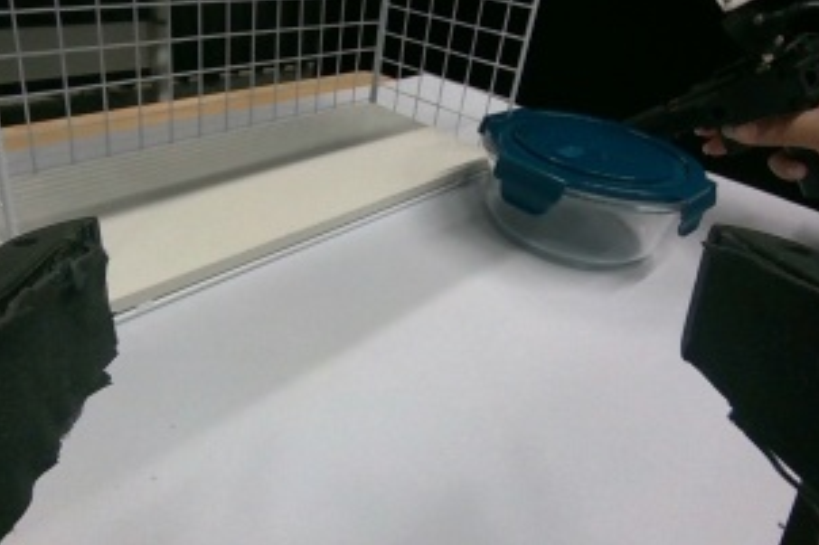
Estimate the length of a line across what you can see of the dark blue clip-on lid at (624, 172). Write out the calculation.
Actual size ≈ 14.6 cm
Endpoints: (491, 154), (713, 185)
Size in pixels = √((713 − 491)² + (185 − 154)²) = 224 px
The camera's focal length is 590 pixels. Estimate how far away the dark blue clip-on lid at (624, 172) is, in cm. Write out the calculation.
Depth = focal length × actual size / size in pixels = 590 × 14.6 / 224 = 38.5 cm
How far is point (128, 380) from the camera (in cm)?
26.2
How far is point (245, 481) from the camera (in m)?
0.225
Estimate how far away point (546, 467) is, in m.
0.247
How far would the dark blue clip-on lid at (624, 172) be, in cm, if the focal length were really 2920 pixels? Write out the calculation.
Depth = focal length × actual size / size in pixels = 2920 × 14.6 / 224 = 190.3 cm
